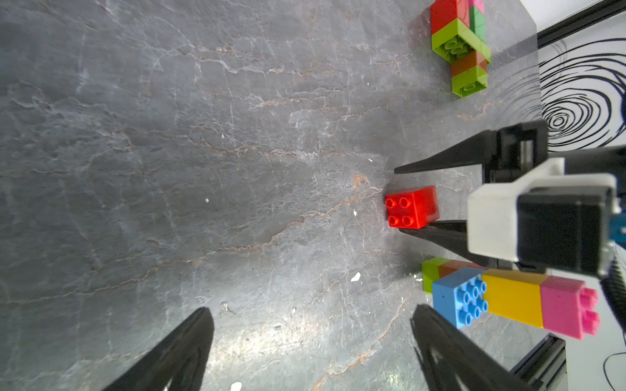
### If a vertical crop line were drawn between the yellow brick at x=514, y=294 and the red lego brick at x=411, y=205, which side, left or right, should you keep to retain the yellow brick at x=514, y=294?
right

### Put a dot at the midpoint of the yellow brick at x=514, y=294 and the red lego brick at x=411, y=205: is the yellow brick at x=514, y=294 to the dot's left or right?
right

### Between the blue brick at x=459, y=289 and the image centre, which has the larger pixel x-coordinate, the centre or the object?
the object

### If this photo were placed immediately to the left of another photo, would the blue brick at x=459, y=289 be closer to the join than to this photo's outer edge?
yes

